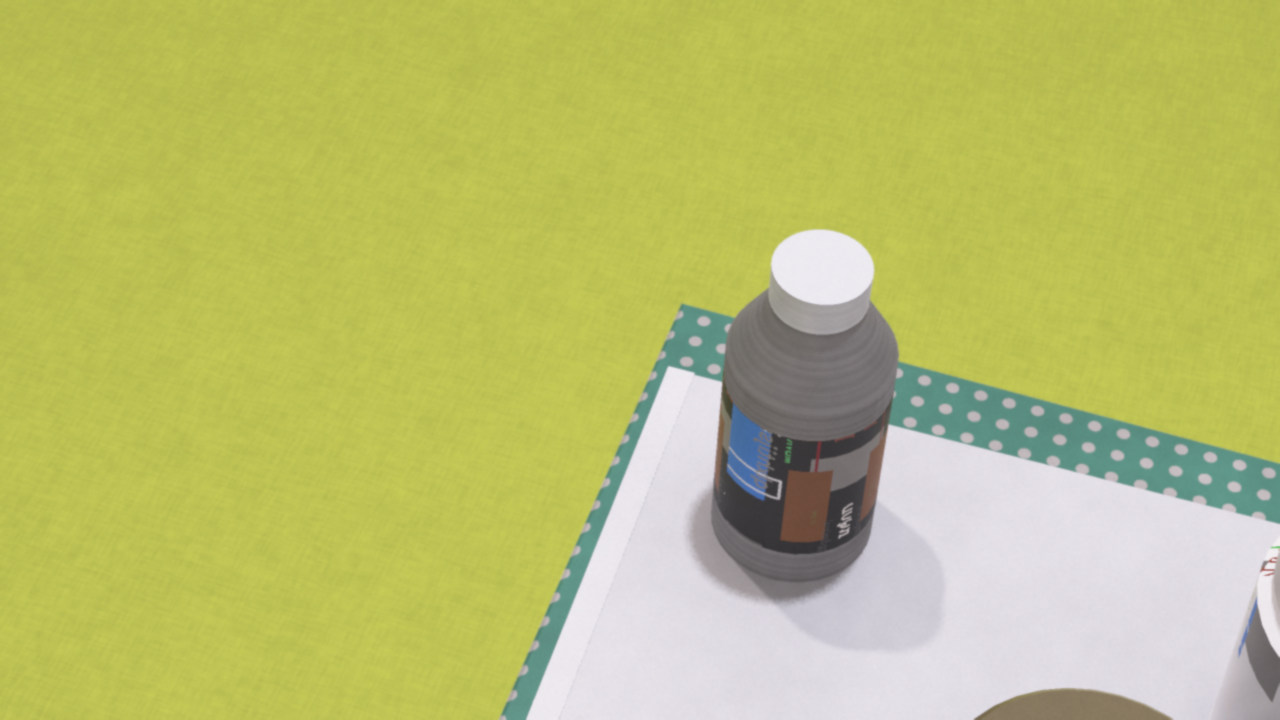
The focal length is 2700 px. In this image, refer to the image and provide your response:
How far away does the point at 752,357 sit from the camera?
804 millimetres

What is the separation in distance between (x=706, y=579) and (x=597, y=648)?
0.044 meters

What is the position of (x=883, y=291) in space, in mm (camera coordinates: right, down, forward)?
(202, -57, 2241)

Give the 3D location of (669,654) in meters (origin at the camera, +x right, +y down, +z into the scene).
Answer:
(0.009, 0.092, 0.842)

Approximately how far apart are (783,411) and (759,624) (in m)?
0.085

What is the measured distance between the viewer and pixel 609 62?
95.00 inches

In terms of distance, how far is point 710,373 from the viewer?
4.202 feet

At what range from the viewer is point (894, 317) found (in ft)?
7.290

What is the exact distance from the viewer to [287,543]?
2048 millimetres

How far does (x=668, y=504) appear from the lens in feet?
2.892

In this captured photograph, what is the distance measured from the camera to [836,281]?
786mm

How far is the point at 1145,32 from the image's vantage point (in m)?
2.464

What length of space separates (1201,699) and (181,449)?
1374 mm

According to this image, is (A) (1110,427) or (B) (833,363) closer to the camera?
(B) (833,363)

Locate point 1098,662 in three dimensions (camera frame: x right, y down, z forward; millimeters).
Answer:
(144, 95, 846)

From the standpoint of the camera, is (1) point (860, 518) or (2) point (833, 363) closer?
(2) point (833, 363)

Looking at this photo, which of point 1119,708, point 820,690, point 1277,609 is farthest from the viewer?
point 820,690

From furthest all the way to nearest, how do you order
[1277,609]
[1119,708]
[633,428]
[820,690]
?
1. [633,428]
2. [820,690]
3. [1277,609]
4. [1119,708]

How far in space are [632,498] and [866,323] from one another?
122mm

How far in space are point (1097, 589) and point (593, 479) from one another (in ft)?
4.095

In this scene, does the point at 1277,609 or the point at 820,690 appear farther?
the point at 820,690

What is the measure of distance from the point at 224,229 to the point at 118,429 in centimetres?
22.8

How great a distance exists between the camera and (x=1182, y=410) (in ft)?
7.107
